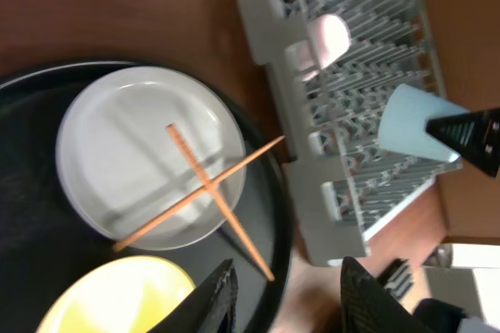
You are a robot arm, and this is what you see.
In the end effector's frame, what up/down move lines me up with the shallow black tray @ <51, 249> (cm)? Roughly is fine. 10 down
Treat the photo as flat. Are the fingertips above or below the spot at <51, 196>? below
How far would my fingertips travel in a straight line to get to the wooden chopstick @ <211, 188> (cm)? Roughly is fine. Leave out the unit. 24
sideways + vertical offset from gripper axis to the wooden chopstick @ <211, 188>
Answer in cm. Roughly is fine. 9 left, 9 down
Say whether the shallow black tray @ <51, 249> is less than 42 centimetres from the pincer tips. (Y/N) Y
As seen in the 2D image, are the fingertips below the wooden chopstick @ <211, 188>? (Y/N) Y
